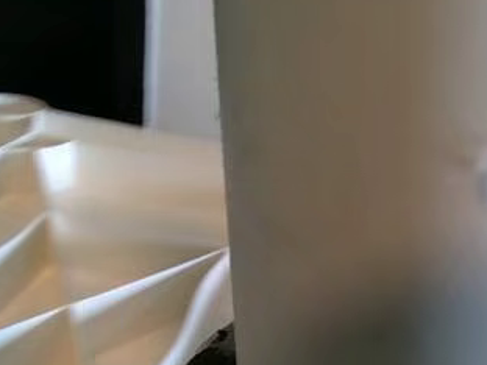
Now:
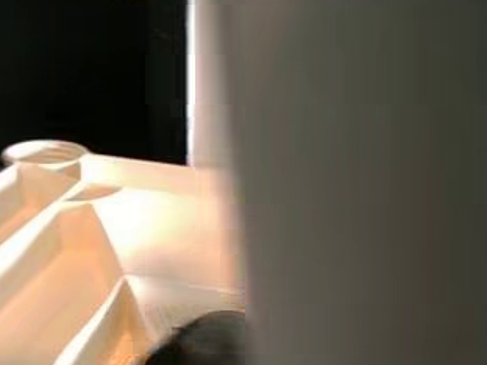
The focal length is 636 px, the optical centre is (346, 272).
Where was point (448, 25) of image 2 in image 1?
out of view
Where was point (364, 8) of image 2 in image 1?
out of view
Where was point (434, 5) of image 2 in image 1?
out of view
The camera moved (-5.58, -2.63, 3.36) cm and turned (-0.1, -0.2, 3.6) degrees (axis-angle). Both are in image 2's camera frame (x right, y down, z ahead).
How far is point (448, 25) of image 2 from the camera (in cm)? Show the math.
Same point in image 1: out of view, so can't triangulate
Depth by eye ≈ 4.9 cm
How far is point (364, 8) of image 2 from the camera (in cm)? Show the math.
Same point in image 1: out of view, so can't triangulate
Depth by eye ≈ 5.0 cm
